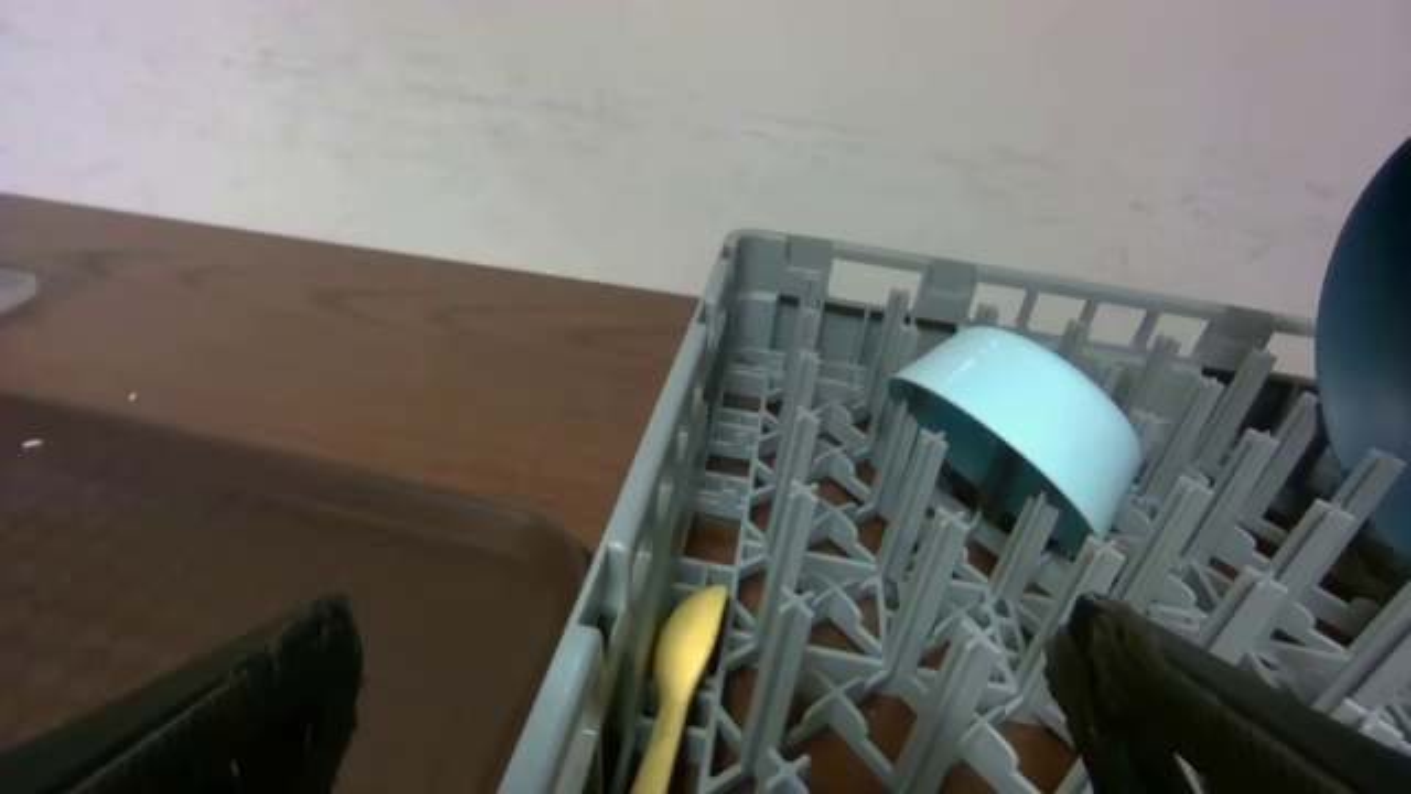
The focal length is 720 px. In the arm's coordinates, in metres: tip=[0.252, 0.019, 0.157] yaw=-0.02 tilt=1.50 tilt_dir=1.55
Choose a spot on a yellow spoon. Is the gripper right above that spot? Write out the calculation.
Yellow spoon: pixel (693, 625)
Where the gripper would land: below the picture
Gap right in the picture ≈ 0.006 m
Gap up in the picture ≈ 0.127 m
Picture right, in the arm's axes = (cos(yaw), sin(yaw)) = (cos(-0.02), sin(-0.02)) = (1.000, -0.020)
Picture up, in the arm's axes = (-sin(yaw), cos(yaw)) = (0.020, 1.000)
Move = gap right × picture right + gap up × picture up = 0.006 × (1.000, -0.020) + 0.127 × (0.020, 1.000) = (0.009, 0.127) m
Target = tip + move = (0.252, 0.019) + (0.009, 0.127) = (0.261, 0.146) m
Distance to move = √(0.009² + 0.127²) = 0.127 m
Lined up (within 0.02 m)? 0.127 ≥ 0.02, so no
